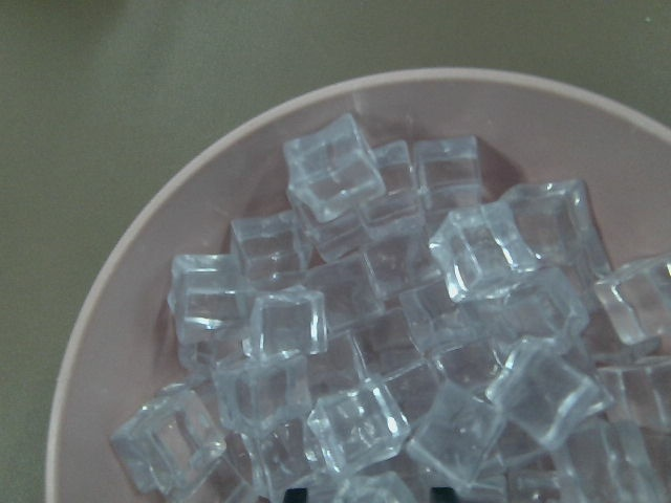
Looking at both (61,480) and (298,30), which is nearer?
(61,480)

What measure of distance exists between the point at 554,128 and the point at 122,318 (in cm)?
13.6

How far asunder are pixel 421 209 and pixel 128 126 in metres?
0.180

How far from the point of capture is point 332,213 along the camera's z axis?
6.16 inches

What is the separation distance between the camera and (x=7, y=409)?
0.784ft

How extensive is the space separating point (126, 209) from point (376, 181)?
0.154 m

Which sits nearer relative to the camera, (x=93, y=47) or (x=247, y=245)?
(x=247, y=245)

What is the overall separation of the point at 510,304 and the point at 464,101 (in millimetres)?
63

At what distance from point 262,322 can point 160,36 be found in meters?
0.191

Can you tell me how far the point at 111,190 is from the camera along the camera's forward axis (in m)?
0.253

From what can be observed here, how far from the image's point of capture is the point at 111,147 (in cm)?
25.8

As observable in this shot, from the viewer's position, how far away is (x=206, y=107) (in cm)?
25.4

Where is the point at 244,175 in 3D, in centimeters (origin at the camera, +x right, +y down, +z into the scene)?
(-2.8, -2.4, 15.0)

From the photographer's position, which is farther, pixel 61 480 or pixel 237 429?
pixel 237 429

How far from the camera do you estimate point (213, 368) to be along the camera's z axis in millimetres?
159

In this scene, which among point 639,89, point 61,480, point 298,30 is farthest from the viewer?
point 298,30

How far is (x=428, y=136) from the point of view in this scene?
5.98 inches

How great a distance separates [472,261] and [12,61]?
11.16 inches

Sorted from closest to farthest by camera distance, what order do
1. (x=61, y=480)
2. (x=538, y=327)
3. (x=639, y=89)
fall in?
(x=61, y=480), (x=538, y=327), (x=639, y=89)

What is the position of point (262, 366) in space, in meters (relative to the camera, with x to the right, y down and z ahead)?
(-0.024, 0.037, 0.160)

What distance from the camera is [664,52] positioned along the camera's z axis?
22.5cm

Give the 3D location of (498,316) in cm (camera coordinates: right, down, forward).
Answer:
(5.1, 2.0, 15.3)

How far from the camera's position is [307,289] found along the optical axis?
0.164 m
